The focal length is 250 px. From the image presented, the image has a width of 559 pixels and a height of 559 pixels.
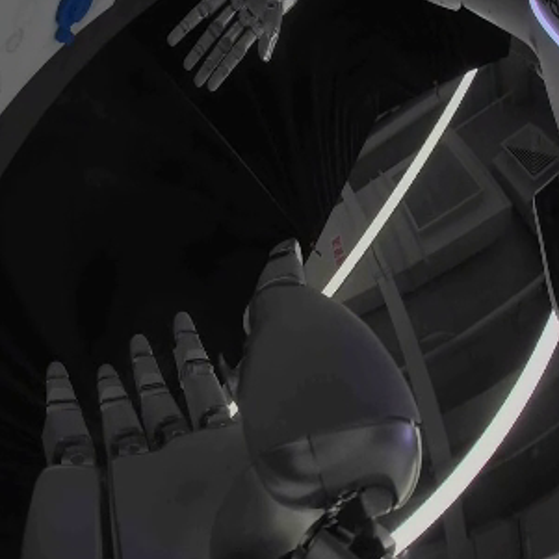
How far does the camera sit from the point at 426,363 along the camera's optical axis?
195.3 cm

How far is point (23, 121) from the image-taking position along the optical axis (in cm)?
21.7

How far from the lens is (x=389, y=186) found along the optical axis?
8.890ft

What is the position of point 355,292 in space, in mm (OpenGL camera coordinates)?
(720, -97, -2334)

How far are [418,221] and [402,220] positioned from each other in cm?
16.6

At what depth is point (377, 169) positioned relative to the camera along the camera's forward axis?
9.350 feet

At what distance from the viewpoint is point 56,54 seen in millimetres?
215

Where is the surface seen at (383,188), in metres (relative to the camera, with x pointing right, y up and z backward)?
(1.229, 0.832, -2.757)

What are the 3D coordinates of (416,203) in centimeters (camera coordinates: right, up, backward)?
(137.4, 58.7, -227.6)

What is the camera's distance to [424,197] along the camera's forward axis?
7.375 feet

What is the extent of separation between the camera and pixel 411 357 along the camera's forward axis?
1.901 meters

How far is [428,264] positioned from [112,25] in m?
2.539

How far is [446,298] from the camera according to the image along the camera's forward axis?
2103 millimetres

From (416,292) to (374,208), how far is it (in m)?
0.925

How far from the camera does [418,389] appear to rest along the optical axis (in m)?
1.783
